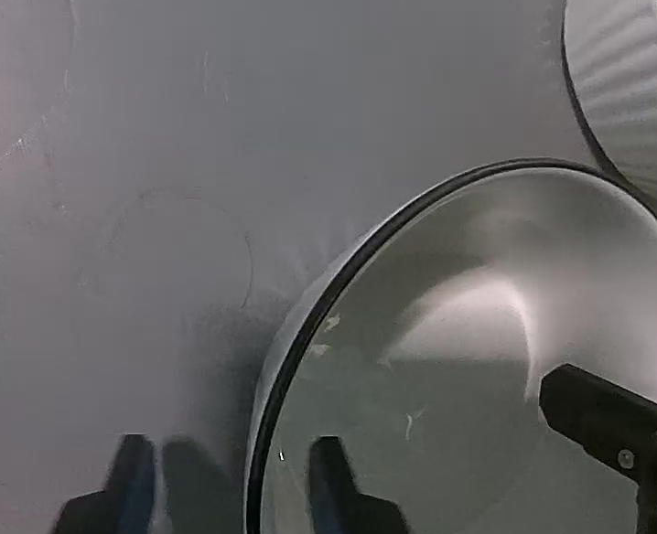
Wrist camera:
- I'd like the distance from the camera to the shaded plate at <486, 382>.
- Roughly 0.160 m
- Is point <68, 375> less than 0.064 m from the camera? Reply YES or NO.
- NO
- distance from camera to point <153, 37>?
- Roughly 0.141 m
